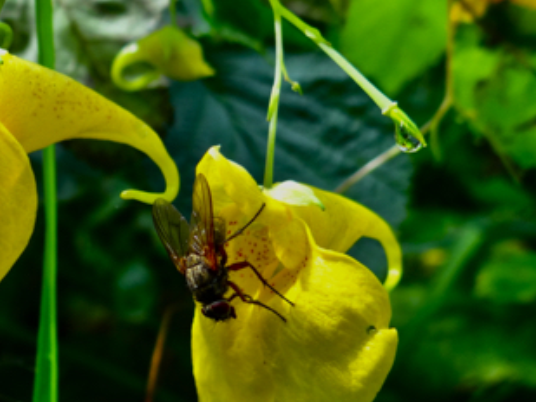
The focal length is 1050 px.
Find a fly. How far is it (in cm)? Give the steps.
Location: (205, 253)
Endpoints: (165, 200), (283, 321)
Size in the image = √((283 − 165)² + (321 − 200)²) = 169 px
Real size ≈ 1.5 cm
Depth = focal length × real size ÷ size in the image = 1050 × 1.5 ÷ 169 = 9.3 cm
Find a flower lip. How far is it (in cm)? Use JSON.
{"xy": [316, 324], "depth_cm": 8.5}
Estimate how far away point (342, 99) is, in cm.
12.2
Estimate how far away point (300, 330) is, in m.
0.085
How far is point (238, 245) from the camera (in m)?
0.094
